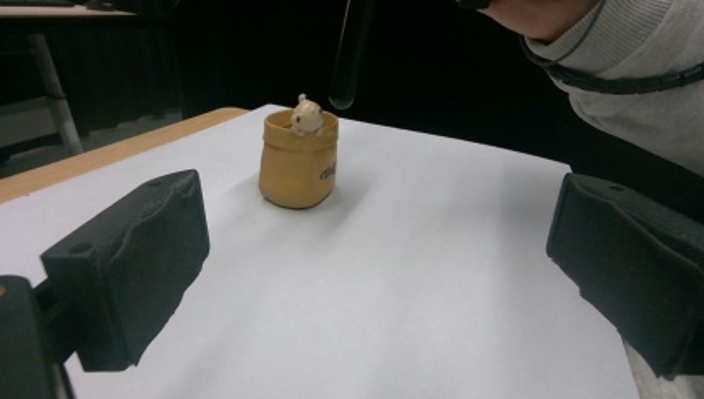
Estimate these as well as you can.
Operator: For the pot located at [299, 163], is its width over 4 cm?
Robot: yes
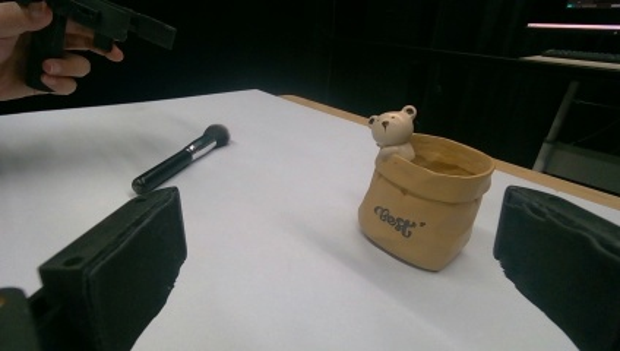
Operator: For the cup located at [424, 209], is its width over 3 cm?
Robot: yes
